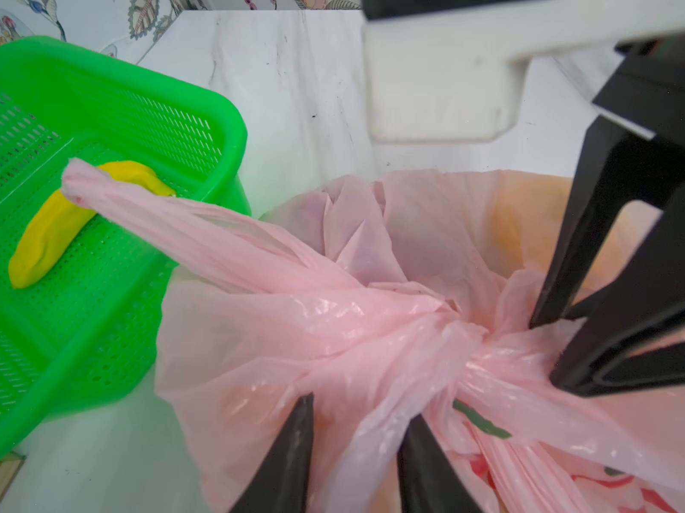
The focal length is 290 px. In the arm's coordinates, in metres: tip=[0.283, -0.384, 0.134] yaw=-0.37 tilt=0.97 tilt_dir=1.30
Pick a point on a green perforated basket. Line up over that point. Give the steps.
Green perforated basket: at (77, 343)
Going straight down, the gripper lands at: (352, 416)
Offset right in the picture: about -0.151 m
Offset up in the picture: about 0.034 m
Picture right, in the arm's axes = (cos(yaw), sin(yaw)) = (cos(-0.37), sin(-0.37)) = (0.932, -0.362)
Picture up, in the arm's axes = (-sin(yaw), cos(yaw)) = (0.362, 0.932)
Move = offset right * picture right + offset up * picture up = -0.151 * (0.932, -0.362) + 0.034 * (0.362, 0.932) = (-0.128, 0.086) m
Goal = tip + move = (0.283, -0.384) + (-0.128, 0.086) = (0.155, -0.298) m
Length of the move = sqrt((-0.128)^2 + 0.086^2) = 0.154 m
Lined up before moving (within 0.02 m)? 0.154 >= 0.02, so no
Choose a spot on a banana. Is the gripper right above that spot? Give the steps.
Banana: at (52, 230)
Going straight down, the gripper lands at: (352, 416)
Offset right in the picture: about -0.306 m
Offset up in the picture: about 0.151 m
Picture right, in the arm's axes = (cos(yaw), sin(yaw)) = (cos(-0.37), sin(-0.37)) = (0.932, -0.362)
Picture up, in the arm's axes = (-sin(yaw), cos(yaw)) = (0.362, 0.932)
Move = offset right * picture right + offset up * picture up = -0.306 * (0.932, -0.362) + 0.151 * (0.362, 0.932) = (-0.231, 0.252) m
Goal = tip + move = (0.283, -0.384) + (-0.231, 0.252) = (0.052, -0.132) m
Length of the move = sqrt((-0.231)^2 + 0.252^2) = 0.342 m
Lined up (within 0.02 m)? 0.342 >= 0.02, so no
